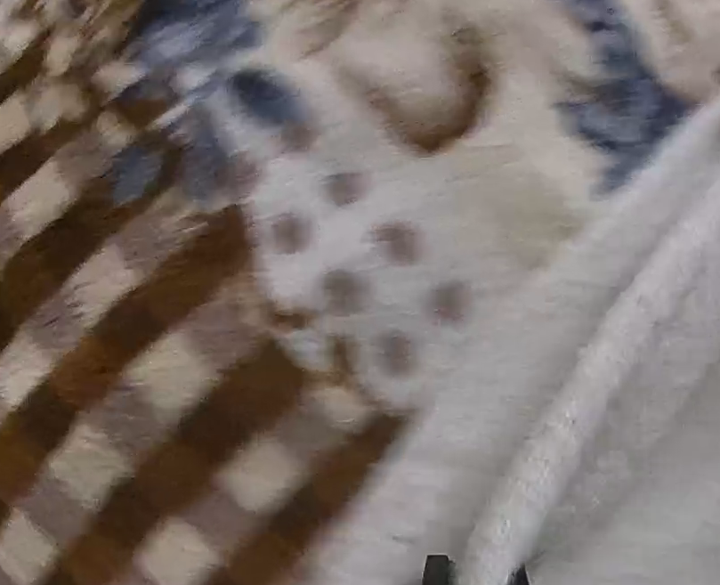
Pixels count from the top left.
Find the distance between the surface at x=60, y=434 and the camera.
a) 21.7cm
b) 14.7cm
b
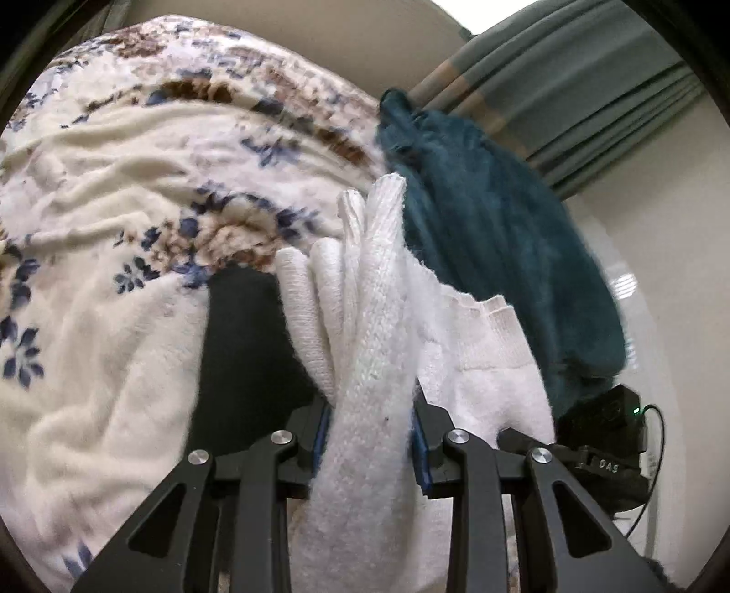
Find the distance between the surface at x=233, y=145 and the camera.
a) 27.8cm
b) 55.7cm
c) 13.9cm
a
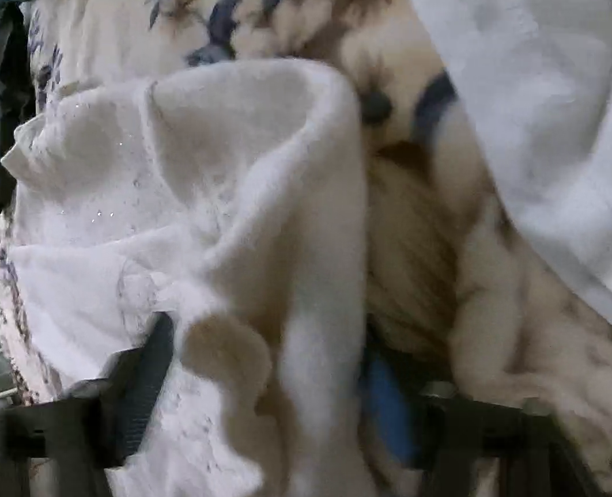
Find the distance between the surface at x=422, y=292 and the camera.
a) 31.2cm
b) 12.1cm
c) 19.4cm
b
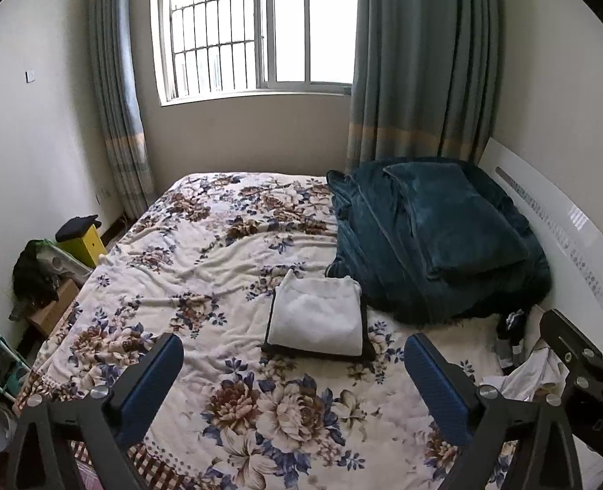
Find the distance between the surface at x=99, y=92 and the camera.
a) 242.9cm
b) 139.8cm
b
